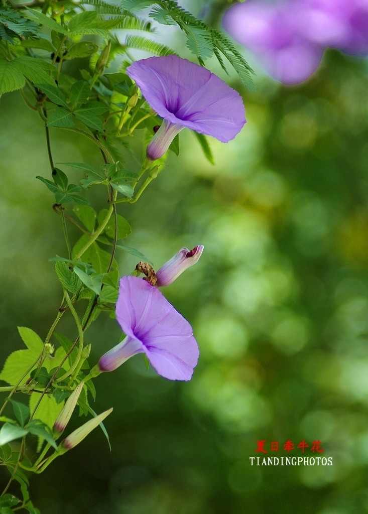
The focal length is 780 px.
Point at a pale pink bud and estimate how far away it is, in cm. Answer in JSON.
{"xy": [67, 410], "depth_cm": 39.0}
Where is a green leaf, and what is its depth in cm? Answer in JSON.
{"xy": [148, 45], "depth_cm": 49.4}
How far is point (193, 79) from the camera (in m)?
0.416
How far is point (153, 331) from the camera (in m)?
0.396
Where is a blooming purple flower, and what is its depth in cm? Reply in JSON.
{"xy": [187, 100], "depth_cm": 42.1}
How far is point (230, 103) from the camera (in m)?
0.423
